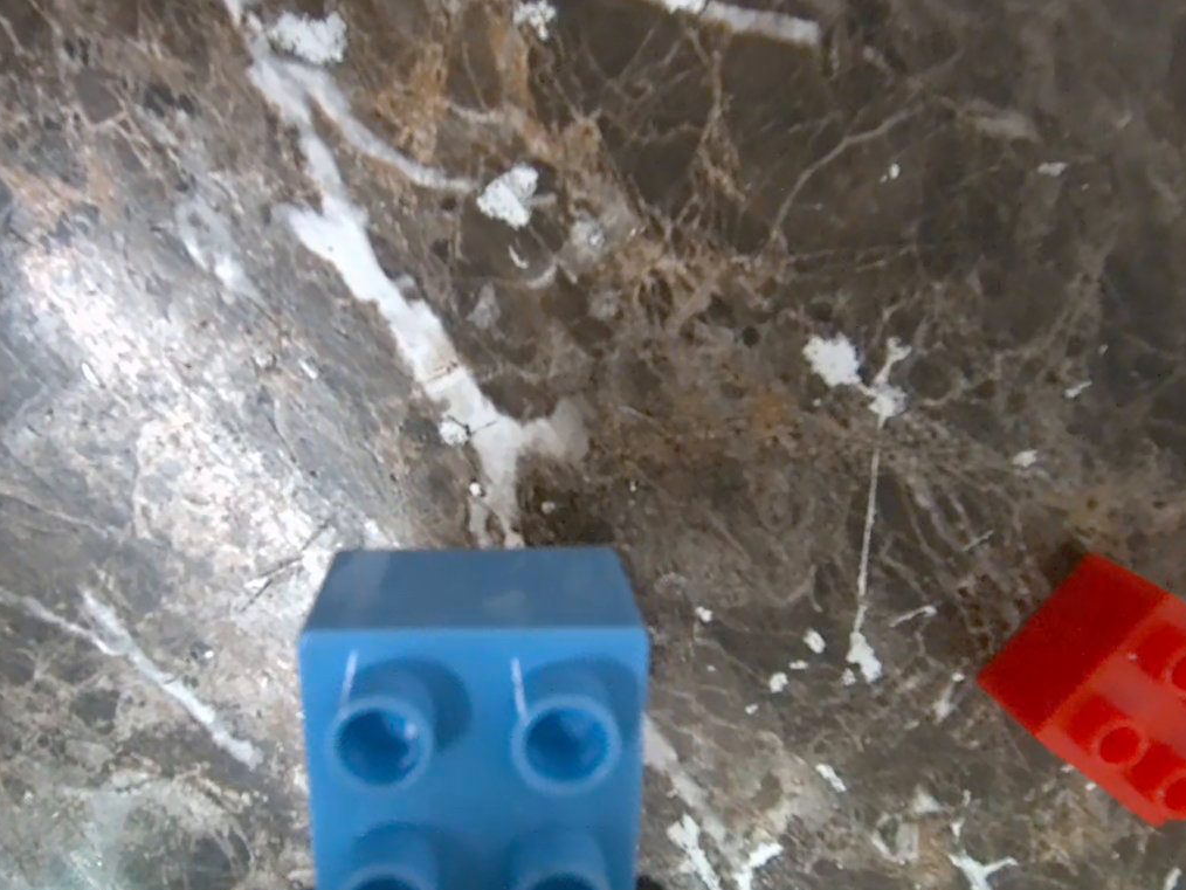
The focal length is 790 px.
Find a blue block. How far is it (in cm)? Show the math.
Position in the image: (470, 654)
Edge pixels: (317, 868), (634, 868)
Size in the image = 634 - 317 = 317 px
Physical size ≈ 3.0 cm
Distance from the camera = focal length × physical size / size in the image = 790 × 3.0 / 317 = 7.5 cm
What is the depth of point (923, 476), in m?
0.15
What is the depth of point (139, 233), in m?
0.14
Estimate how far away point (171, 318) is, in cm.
13.9
